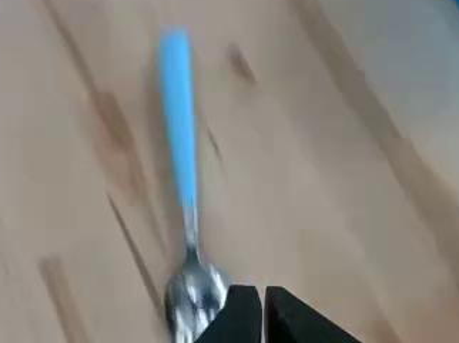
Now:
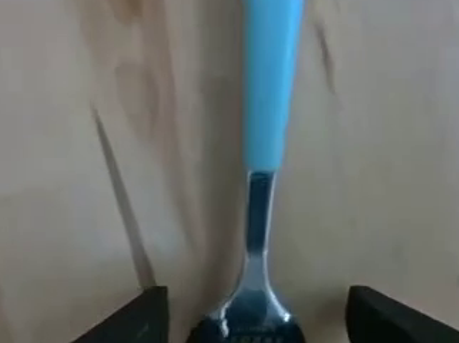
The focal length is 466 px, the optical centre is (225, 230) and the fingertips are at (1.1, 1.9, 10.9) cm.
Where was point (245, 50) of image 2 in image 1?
[173, 154]
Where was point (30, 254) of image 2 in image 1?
[87, 274]
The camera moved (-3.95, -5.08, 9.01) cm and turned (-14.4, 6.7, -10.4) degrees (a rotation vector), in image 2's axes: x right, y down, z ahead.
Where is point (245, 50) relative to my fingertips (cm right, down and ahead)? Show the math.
Match in image 1: (173, 154)
Lens distortion: small
With the camera's turn undone = (173, 154) rotated by (14.4, -6.7, 10.4) degrees = (138, 9)
Parallax in x = 138 - 245 = -107 px
Pixels from centre = 138 - 225 = -87 px
Depth = (focal length * move right - pixels from centre * move ahead) / parallax = (466 * (-3.95) - (-87) * 9.01) / (-107) = (-1840.7 - (-783.87)) / (-107) = -1056.83 / (-107) = 9.9 cm
Right of the camera = (x - centre x) * depth / focal length = (245 - 225) * 9.9 / 466 = 0.4 cm
Down from the camera = (y - centre y) * depth / focal length = (50 - 230) * 9.9 / 466 = -3.8 cm
Offset = (right, down, depth) - fingertips = (0.4, -3.8, 9.9) - (1.1, 1.9, 10.9) = (-0.7, -5.7, -1.0) cm
Would closing now pinch that exact spot? no
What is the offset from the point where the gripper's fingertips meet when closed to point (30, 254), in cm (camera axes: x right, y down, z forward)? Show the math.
Match in image 1: (87, 274)
Lens distortion: small
With the camera's turn undone = (87, 274) rotated by (14.4, -6.7, 10.4) degrees = (28, 123)
Parallax in y = 123 - 254 = -131 px
Pixels from centre = 123 - 230 = -107 px
Depth = (focal length * move down - pixels from centre * move ahead) / parallax = (466 * (-5.08) - (-107) * 9.01) / (-131) = (-2367.28 - (-964.07)) / (-131) = -1403.21 / (-131) = 10.7 cm
Right of the camera = (x - centre x) * depth / focal length = (30 - 225) * 10.7 / 466 = -4.5 cm
Down from the camera = (y - centre y) * depth / focal length = (254 - 230) * 10.7 / 466 = 0.6 cm
Offset = (right, down, depth) - fingertips = (-4.5, 0.6, 10.7) - (1.1, 1.9, 10.9) = (-5.6, -1.3, -0.2) cm
Would closing now pinch that exact spot? no
